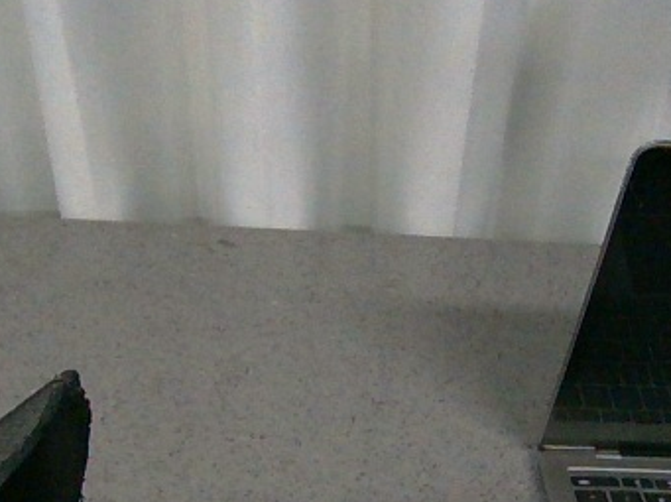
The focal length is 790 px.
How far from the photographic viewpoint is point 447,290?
0.594 m

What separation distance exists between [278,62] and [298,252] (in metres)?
0.150

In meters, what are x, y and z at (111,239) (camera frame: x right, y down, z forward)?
(-0.182, -0.010, 0.637)

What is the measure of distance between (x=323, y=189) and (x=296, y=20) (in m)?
0.146

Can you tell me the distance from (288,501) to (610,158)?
15.20 inches

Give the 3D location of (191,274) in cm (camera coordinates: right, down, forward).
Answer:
(-10.9, 1.8, 59.9)

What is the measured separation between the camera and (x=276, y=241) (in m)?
0.641

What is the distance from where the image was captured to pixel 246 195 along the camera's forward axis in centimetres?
64.2

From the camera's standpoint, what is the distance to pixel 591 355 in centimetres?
39.4

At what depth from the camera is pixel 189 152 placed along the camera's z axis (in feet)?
2.148

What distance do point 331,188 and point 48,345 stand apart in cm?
25.7

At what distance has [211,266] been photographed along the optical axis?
0.608m

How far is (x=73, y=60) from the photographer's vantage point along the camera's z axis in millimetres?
574

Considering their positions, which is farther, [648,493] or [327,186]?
[327,186]

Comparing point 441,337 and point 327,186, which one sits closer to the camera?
point 441,337

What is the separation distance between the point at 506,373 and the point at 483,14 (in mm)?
247

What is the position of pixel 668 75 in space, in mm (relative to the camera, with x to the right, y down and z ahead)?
(244, -129, 572)

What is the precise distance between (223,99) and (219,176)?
71 millimetres

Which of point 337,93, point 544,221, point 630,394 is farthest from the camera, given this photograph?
point 544,221

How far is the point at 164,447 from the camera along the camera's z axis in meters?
0.450

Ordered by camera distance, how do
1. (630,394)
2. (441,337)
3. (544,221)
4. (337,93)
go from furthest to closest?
(544,221) > (337,93) > (441,337) > (630,394)

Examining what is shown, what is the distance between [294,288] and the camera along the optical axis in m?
0.588
